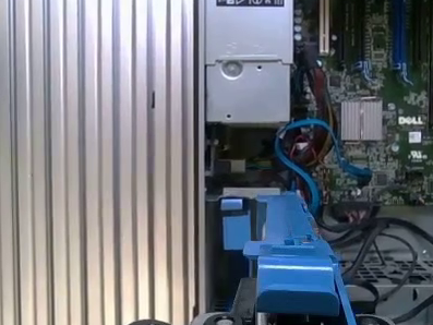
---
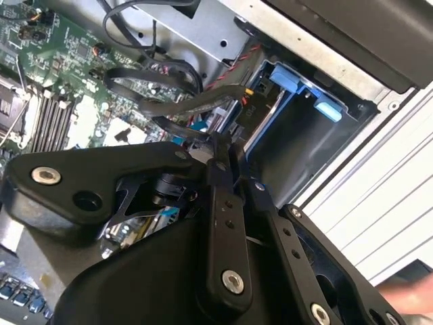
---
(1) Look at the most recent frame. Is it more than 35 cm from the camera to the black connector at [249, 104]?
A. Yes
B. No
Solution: B
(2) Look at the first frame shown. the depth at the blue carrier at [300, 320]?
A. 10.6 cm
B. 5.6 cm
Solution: A
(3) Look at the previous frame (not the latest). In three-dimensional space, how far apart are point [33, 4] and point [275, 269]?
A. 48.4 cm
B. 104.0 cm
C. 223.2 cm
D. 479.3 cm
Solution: A
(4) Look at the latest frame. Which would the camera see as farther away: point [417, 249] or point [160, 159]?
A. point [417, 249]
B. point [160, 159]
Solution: A
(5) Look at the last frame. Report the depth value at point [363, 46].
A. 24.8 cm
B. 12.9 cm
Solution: B
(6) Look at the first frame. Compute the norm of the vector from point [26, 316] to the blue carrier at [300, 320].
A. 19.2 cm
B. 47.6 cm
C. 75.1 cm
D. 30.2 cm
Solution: B
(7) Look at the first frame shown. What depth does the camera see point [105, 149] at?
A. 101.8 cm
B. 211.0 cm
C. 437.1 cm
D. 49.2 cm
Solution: D
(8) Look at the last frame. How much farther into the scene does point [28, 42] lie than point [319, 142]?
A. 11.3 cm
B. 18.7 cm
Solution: A
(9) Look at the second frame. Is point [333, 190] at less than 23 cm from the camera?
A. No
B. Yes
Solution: A
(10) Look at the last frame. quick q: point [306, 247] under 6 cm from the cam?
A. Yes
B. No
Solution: B
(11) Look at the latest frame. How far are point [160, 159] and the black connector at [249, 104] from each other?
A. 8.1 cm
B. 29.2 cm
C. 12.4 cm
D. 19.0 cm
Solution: A
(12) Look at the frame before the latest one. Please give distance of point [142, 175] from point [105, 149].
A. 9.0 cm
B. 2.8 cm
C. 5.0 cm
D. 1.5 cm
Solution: C
